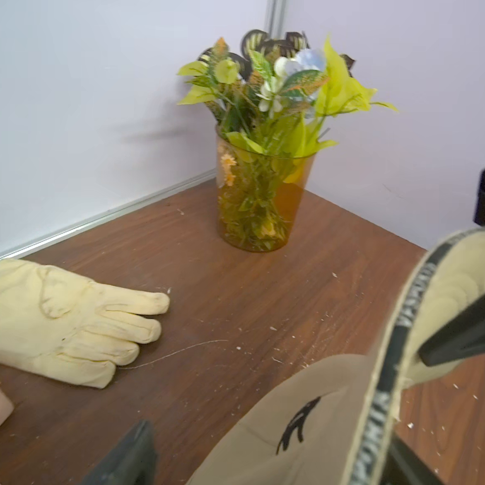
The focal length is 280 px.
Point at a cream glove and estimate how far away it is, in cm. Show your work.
Pixel: (58, 325)
Edge pixels: (43, 375), (69, 271)
Apparent size = √((69 − 43)² + (375 − 271)²) = 107 px
Physical size ≈ 13.3 cm
Depth = focal length × physical size ÷ apparent size = 280 × 13.3 ÷ 107 = 34.8 cm
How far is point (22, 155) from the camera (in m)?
0.374
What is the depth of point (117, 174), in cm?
48.8
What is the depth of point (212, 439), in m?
0.283
